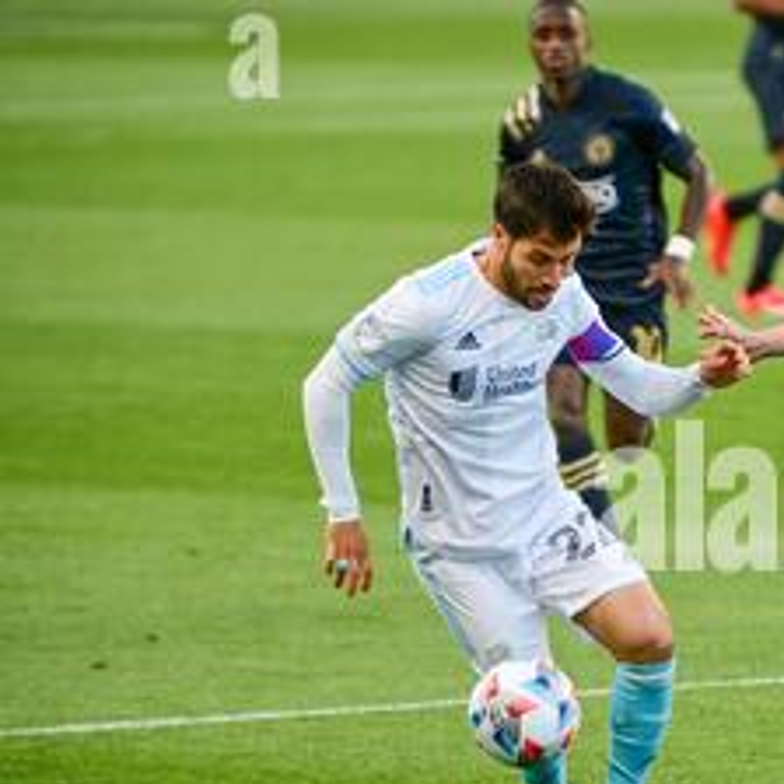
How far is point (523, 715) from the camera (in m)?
17.20
